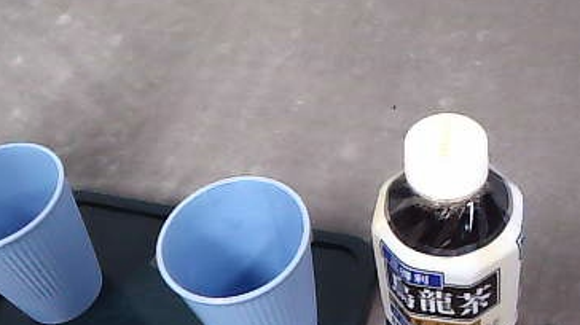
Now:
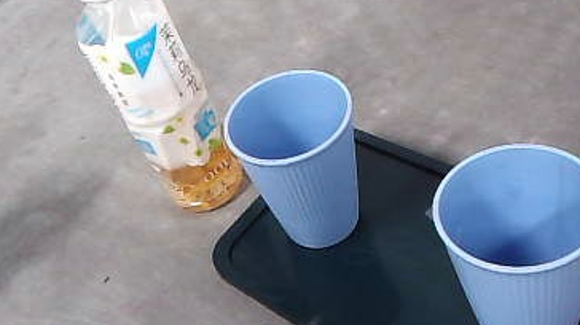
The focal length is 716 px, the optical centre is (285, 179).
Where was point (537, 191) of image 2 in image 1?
[254, 219]
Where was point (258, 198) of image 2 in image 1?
out of view
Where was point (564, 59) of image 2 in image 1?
[269, 90]
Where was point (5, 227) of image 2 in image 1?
out of view
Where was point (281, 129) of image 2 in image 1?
out of view
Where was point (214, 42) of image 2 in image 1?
out of view
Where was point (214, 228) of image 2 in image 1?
out of view
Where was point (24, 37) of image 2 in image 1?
out of view
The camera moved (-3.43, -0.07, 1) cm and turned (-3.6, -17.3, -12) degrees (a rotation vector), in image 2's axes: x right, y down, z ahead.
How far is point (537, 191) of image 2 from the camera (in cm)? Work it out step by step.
Same point in image 1: (254, 219)
Lens distortion: small
Corrected for the turn = (254, 219) rotated by (3.6, 17.3, 12) degrees = (470, 190)
Parallax in x = 470 - 537 = -67 px
Pixels from centre = 470 - 285 = 185 px
Depth = (focal length * move right - pixels from centre * move ahead) / parallax = (716 * (-3.43) - 185 * 1) / (-67) = (-2455.88 - 185) / (-67) = -2640.88 / (-67) = 39.4 cm
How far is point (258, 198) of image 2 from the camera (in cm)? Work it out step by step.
Same point in image 1: out of view, so can't triangulate
Depth ≈ 54.3 cm
